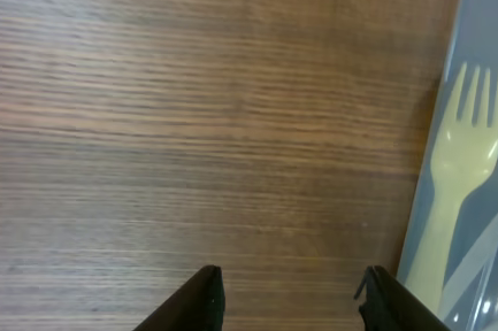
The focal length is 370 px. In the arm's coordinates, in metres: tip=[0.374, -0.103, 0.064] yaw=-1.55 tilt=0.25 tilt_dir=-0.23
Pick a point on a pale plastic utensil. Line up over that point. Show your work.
Pale plastic utensil: at (464, 156)
Going straight down, the gripper lands at: (284, 190)
Gap right in the image ≈ 0.083 m
Gap up in the image ≈ 0.015 m
Image right, in the arm's axes = (cos(yaw), sin(yaw)) = (cos(-1.55), sin(-1.55)) = (0.021, -1.000)
Image up, in the arm's axes = (-sin(yaw), cos(yaw)) = (1.000, 0.021)
Move = gap right × image right + gap up × image up = 0.083 × (0.021, -1.000) + 0.015 × (1.000, 0.021) = (0.017, -0.083) m
Target = tip + move = (0.374, -0.103) + (0.017, -0.083) = (0.391, -0.186) m
Length of the move = √(0.017² + (-0.083)²) = 0.085 m
Lined up before moving (within 0.02 m)? 0.085 ≥ 0.02, so no
